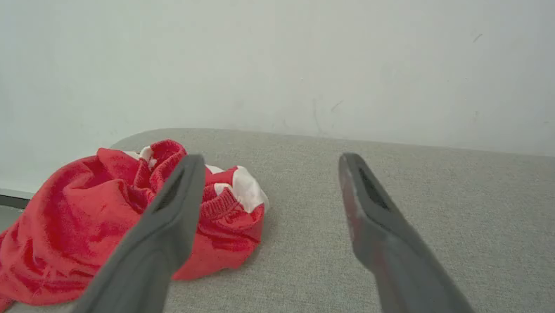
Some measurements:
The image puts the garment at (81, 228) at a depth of twenty-nine centimetres.
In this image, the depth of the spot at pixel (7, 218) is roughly ninety-nine centimetres.
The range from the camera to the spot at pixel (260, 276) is twenty-eight centimetres.
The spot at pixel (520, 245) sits twenty-nine centimetres from the camera.
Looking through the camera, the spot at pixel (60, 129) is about seventy-nine centimetres away.
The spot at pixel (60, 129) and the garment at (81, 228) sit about sixty-two centimetres from each other.
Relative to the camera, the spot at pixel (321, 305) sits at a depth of twenty-five centimetres.
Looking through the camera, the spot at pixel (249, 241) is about twenty-nine centimetres away.
